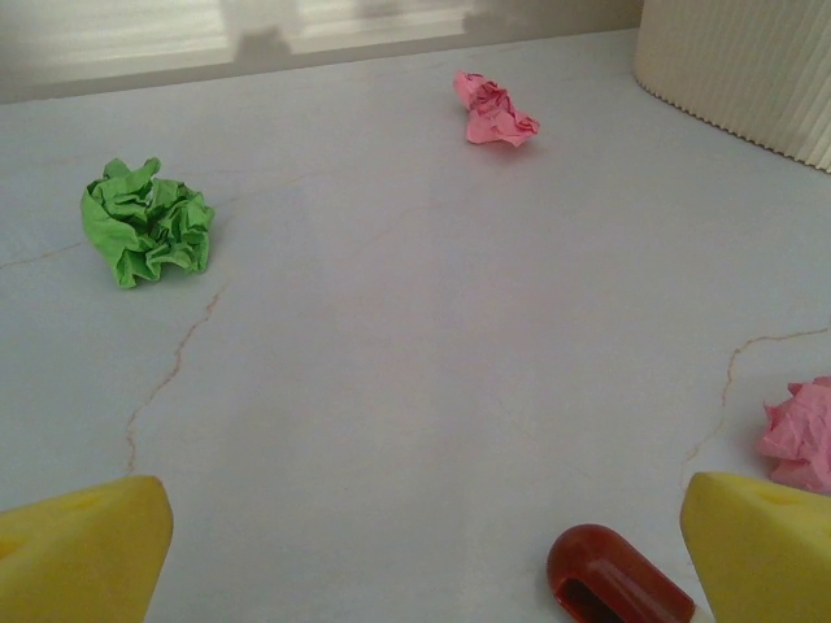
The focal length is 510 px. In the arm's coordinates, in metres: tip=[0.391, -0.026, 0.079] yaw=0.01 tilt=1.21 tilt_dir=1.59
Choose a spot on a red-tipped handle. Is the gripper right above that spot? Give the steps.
Red-tipped handle: at (601, 578)
Where the gripper would land: (434, 596)
Error right in the picture ≈ 0.041 m
Error up in the picture ≈ -0.002 m
Picture right, in the arm's axes = (cos(yaw), sin(yaw)) = (cos(0.01), sin(0.01)) = (1.000, 0.010)
Picture up, in the arm's axes = (-sin(yaw), cos(yaw)) = (-0.010, 1.000)
Move = error right * picture right + error up * picture up = 0.041 * (1.000, 0.010) + (-0.002) * (-0.010, 1.000) = (0.041, -0.002) m
New position = tip + move = (0.391, -0.026) + (0.041, -0.002) = (0.432, -0.028) m
Length of the move = sqrt(0.041^2 + (-0.002)^2) = 0.041 m
Lined up (within 0.02 m)? 0.041 >= 0.02, so no
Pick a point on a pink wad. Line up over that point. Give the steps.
Pink wad: at (495, 120)
Where the gripper would land: (434, 596)
Error right in the picture ≈ 0.039 m
Error up in the picture ≈ 0.220 m
Picture right, in the arm's axes = (cos(yaw), sin(yaw)) = (cos(0.01), sin(0.01)) = (1.000, 0.010)
Picture up, in the arm's axes = (-sin(yaw), cos(yaw)) = (-0.010, 1.000)
Move = error right * picture right + error up * picture up = 0.039 * (1.000, 0.010) + 0.220 * (-0.010, 1.000) = (0.037, 0.220) m
New position = tip + move = (0.391, -0.026) + (0.037, 0.220) = (0.428, 0.194) m
Length of the move = sqrt(0.037^2 + 0.220^2) = 0.223 m
Lined up before moving (within 0.02 m)? 0.223 >= 0.02, so no
